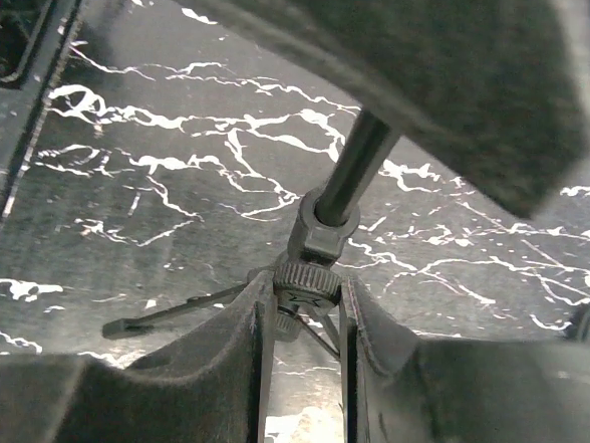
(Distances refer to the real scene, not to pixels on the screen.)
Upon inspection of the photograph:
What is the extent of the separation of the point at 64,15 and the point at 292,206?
0.744 feet

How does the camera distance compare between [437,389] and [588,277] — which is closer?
[437,389]

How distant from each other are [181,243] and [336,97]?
0.166 m

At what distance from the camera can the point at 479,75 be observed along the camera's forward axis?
1.63 inches

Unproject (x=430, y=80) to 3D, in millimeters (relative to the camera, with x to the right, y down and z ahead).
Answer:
(14, -15, 45)

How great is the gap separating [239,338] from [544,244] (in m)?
0.310

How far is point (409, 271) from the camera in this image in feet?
0.981

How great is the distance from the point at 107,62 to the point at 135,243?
14.4 centimetres

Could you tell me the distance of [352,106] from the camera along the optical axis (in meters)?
0.345

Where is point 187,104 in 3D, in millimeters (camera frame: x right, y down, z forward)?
(-78, -85, 327)

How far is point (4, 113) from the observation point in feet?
1.013

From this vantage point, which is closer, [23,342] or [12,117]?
[23,342]

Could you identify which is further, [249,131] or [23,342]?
[249,131]

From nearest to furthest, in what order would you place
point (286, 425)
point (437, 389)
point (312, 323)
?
point (437, 389) < point (286, 425) < point (312, 323)

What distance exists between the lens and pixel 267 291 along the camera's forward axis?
0.123 m

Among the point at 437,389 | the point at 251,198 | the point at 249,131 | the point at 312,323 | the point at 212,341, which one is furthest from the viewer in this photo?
the point at 249,131

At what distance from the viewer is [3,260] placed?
271 millimetres

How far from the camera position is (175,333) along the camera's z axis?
0.873 ft

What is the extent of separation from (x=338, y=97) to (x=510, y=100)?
319 mm

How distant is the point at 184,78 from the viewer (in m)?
0.336

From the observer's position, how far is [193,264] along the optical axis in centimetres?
28.3

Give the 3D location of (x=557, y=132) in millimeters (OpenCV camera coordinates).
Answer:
(25, -8, 39)

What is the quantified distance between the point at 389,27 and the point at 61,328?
0.271 metres
